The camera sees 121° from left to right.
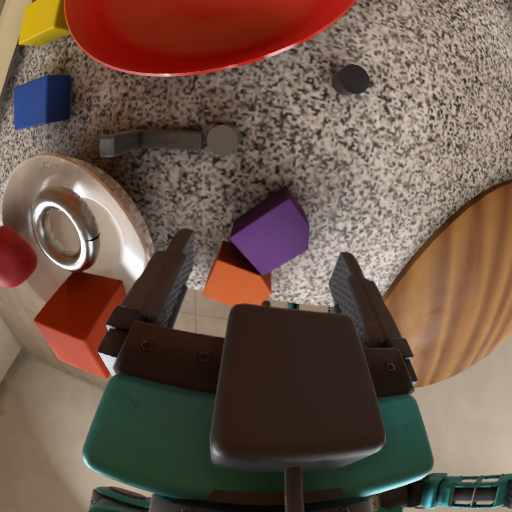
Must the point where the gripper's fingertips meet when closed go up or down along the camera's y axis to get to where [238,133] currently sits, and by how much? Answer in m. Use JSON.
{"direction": "up", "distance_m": 0.081}

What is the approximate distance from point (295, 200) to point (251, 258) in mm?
52

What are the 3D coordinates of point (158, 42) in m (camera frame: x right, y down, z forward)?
(-0.063, -0.137, 0.104)

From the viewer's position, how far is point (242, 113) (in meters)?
0.145

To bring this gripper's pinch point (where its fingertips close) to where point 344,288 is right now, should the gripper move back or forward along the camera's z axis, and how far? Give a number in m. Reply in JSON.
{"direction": "back", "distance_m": 0.022}

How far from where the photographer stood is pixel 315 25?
8.0cm

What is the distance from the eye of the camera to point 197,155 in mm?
162

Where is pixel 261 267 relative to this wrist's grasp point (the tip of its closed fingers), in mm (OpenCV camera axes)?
(-2, 7, 19)

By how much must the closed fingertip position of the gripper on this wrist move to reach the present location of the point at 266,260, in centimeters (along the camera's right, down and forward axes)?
(0.1, 0.2, 1.5)

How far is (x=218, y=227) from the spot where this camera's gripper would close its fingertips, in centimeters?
5.7

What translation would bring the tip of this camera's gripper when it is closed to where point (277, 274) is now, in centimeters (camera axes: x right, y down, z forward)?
(1.3, 1.5, 5.9)

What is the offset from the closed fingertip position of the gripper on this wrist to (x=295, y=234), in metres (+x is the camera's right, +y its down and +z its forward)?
(0.020, -0.016, 0.003)

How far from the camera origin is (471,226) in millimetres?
163

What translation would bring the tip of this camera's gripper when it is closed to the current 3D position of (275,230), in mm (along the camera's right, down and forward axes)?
(7, -19, 2)

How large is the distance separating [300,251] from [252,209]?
0.048 meters

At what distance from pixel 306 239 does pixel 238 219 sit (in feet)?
0.179

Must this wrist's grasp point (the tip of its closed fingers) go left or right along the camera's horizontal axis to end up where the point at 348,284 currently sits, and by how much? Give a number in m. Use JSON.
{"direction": "right", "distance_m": 0.045}

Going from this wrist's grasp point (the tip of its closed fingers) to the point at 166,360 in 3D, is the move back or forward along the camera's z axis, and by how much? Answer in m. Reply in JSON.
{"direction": "back", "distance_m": 0.097}

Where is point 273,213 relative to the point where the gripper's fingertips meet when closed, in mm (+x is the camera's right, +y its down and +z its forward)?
(5, -29, -4)

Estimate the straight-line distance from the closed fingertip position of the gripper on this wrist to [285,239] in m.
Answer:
0.020
